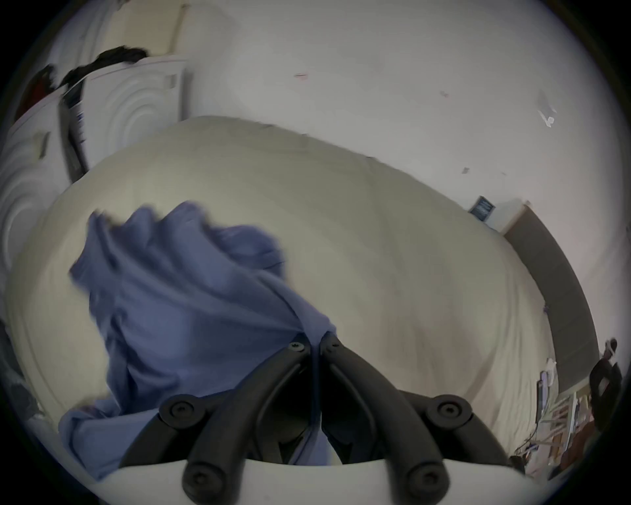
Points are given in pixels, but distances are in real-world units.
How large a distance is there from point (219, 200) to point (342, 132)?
2.409 feet

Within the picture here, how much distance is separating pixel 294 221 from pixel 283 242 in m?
0.054

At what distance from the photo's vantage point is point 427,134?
684mm

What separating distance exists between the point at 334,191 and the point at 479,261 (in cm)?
55.6

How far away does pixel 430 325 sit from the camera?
25.7 centimetres

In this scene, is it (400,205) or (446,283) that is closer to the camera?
(446,283)

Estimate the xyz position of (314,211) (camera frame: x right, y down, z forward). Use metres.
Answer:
(-0.003, -0.079, 0.348)

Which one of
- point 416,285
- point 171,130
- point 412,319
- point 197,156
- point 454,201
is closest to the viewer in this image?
point 412,319

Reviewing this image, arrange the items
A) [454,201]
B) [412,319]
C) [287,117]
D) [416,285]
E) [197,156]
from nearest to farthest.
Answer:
[412,319]
[416,285]
[197,156]
[287,117]
[454,201]

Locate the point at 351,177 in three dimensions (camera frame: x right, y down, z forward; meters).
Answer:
(0.108, -0.228, 0.524)

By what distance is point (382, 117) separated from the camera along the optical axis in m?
0.680

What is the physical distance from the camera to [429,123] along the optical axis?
64.1cm

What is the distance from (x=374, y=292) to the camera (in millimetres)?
267

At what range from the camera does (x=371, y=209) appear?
1.401 feet

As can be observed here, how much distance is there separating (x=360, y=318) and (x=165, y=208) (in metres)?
0.353

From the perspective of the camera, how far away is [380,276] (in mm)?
292

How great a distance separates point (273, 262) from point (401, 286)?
211mm

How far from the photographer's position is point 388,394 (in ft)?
0.167

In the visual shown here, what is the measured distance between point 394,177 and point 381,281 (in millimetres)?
591

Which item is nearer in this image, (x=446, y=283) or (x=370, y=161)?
(x=446, y=283)

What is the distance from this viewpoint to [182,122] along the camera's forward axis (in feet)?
1.781

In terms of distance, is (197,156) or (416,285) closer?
(416,285)

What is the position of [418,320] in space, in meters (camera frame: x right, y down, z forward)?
(0.163, 0.107, 0.258)
